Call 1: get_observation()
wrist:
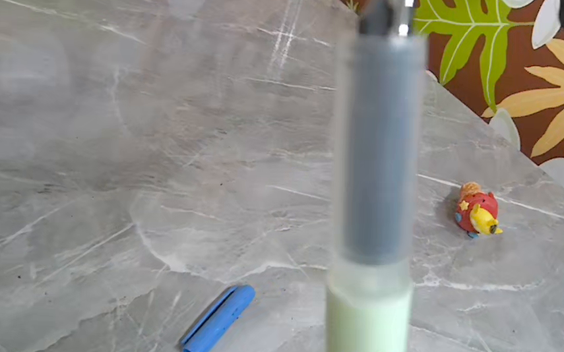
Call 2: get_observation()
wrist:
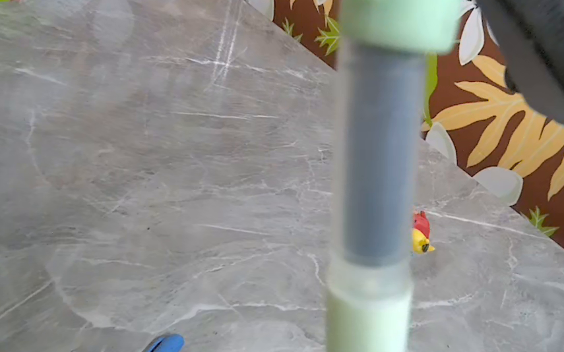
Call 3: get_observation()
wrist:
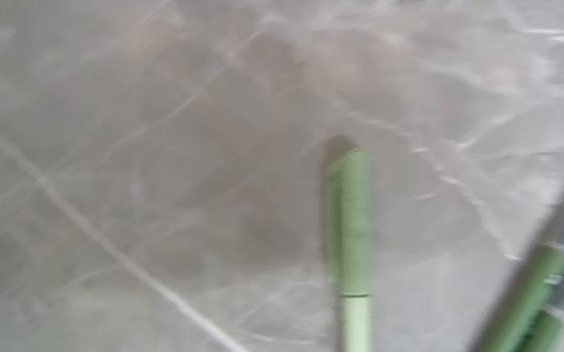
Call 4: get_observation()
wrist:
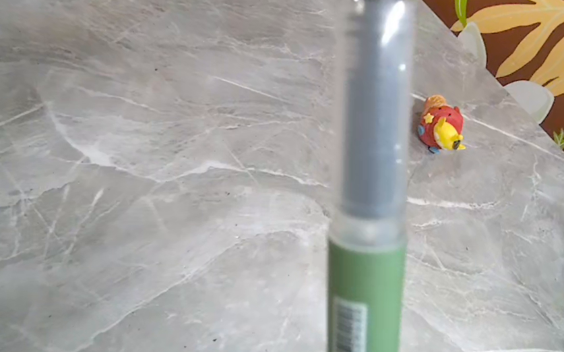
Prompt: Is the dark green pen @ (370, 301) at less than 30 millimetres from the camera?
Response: No.

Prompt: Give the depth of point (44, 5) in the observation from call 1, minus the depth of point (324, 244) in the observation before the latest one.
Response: 285 millimetres.

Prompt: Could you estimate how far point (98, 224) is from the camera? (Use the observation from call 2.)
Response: About 381 millimetres.

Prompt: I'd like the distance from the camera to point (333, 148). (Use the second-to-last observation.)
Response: About 203 millimetres.

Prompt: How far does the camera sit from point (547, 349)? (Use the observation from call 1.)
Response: About 357 millimetres.

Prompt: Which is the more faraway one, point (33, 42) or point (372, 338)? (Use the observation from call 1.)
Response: Point (33, 42).

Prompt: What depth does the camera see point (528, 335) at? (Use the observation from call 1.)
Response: About 362 millimetres.

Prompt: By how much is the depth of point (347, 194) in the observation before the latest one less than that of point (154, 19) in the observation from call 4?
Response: 166 millimetres.

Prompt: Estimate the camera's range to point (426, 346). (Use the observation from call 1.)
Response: About 331 millimetres.

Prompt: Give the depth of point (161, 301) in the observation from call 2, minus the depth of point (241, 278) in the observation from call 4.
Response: 73 millimetres.

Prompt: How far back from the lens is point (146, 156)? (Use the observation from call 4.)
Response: About 296 millimetres.

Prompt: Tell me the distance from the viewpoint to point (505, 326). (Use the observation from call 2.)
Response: About 421 millimetres.

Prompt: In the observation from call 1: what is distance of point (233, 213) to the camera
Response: About 370 millimetres.

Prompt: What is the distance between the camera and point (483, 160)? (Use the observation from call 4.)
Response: About 435 millimetres.

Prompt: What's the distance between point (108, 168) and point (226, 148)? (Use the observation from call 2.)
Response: About 115 millimetres.

